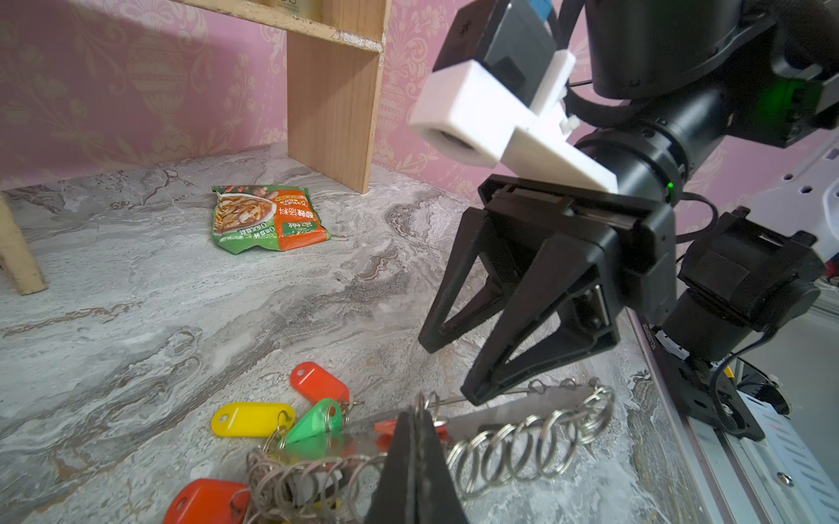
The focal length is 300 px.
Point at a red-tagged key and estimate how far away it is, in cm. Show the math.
Location: (316, 384)
Endpoints: (294, 369), (337, 400)
Size in pixels = sqrt((337 - 294)^2 + (400 - 369)^2) = 53 px
True size: about 4.1 cm
Distance = focal length * true size / size in pixels = 300 * 4.1 / 53 = 23.2 cm
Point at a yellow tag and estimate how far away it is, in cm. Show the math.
Location: (243, 419)
Endpoints: (212, 419), (294, 420)
Size in pixels = sqrt((294 - 212)^2 + (420 - 419)^2) = 82 px
True size: about 5.0 cm
Distance = focal length * true size / size in pixels = 300 * 5.0 / 82 = 18.3 cm
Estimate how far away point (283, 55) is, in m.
0.621
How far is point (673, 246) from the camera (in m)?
0.118
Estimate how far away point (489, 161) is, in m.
0.112
